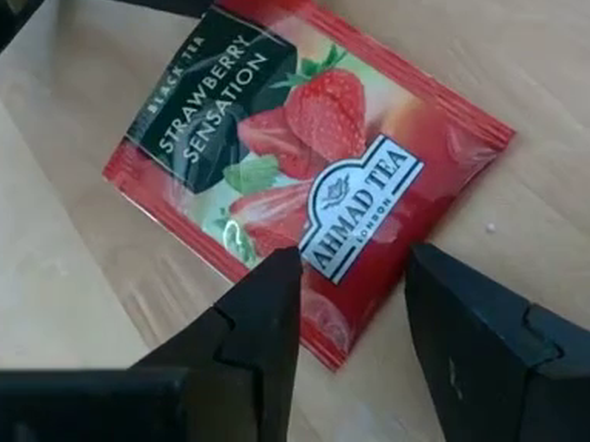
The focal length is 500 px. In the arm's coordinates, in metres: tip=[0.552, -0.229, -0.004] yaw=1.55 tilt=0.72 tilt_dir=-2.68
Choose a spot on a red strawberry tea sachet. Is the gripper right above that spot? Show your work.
Red strawberry tea sachet: at (307, 173)
Spot straight below the gripper: (349, 257)
Offset right in the image ≈ -0.002 m
Offset up in the image ≈ 0.014 m
Image right, in the arm's axes = (cos(yaw), sin(yaw)) = (cos(1.55), sin(1.55)) = (0.021, 1.000)
Image up, in the arm's axes = (-sin(yaw), cos(yaw)) = (-1.000, 0.021)
Move = offset right · image right + offset up · image up = -0.002 · (0.021, 1.000) + 0.014 · (-1.000, 0.021) = (-0.014, -0.002) m
Goal = tip + move = (0.552, -0.229) + (-0.014, -0.002) = (0.538, -0.231) m
Distance to move = √((-0.014)² + (-0.002)²) = 0.014 m
Lined up (within 0.02 m)? 0.014 < 0.02, so yes
